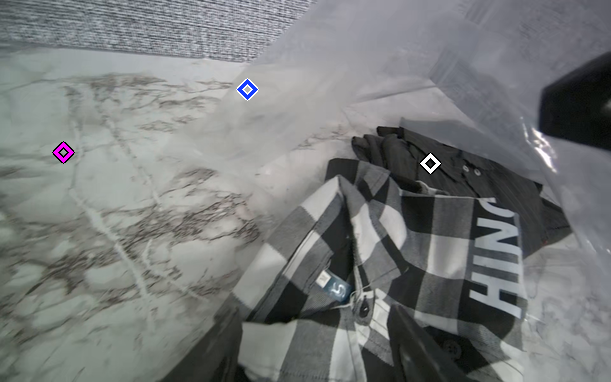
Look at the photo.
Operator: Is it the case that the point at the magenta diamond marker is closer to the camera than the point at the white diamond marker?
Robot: yes
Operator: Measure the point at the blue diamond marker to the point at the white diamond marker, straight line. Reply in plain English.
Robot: The distance separating the point at the blue diamond marker and the point at the white diamond marker is roughly 29.7 centimeters.
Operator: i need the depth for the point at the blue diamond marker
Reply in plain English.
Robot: The estimated depth of the point at the blue diamond marker from the camera is 34.3 centimeters.
